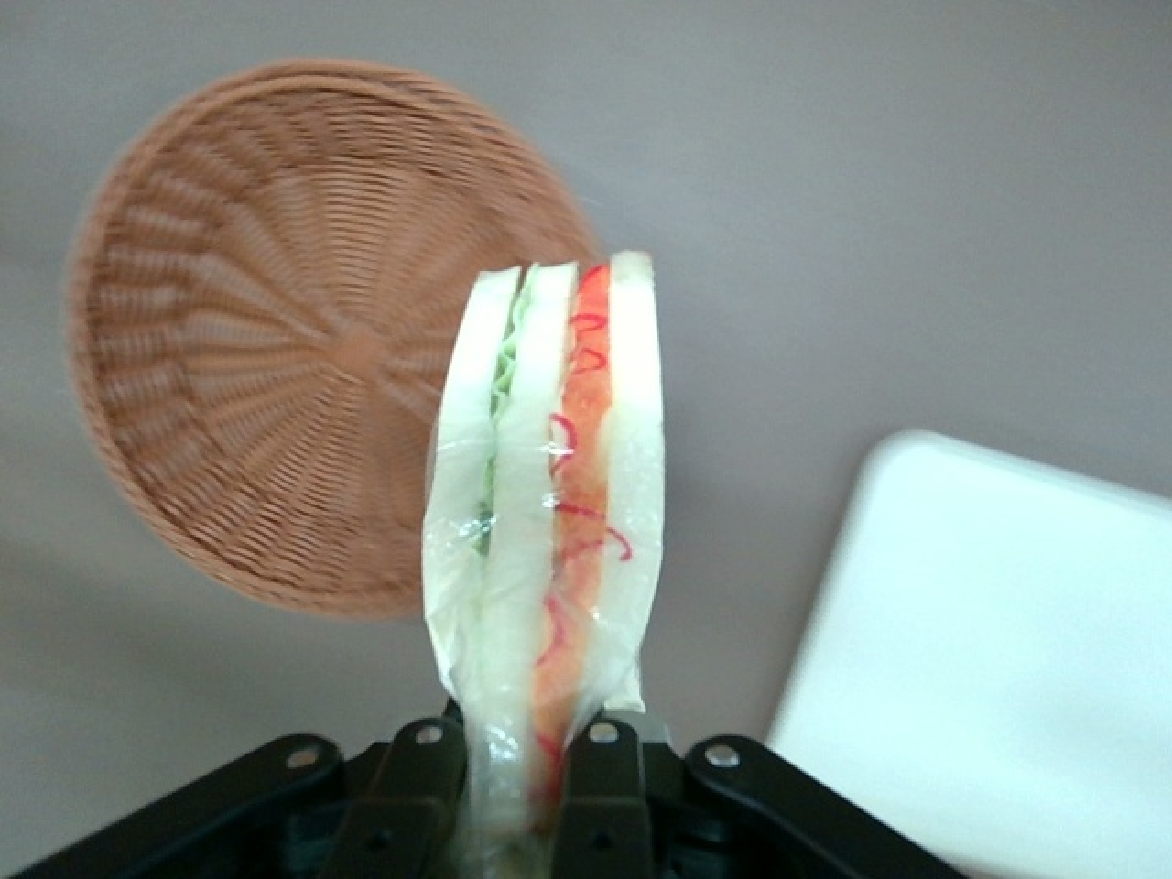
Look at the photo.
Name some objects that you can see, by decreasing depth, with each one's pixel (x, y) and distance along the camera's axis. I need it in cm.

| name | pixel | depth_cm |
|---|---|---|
| white tray | [984, 667] | 45.8 |
| brown wicker basket | [270, 286] | 41.1 |

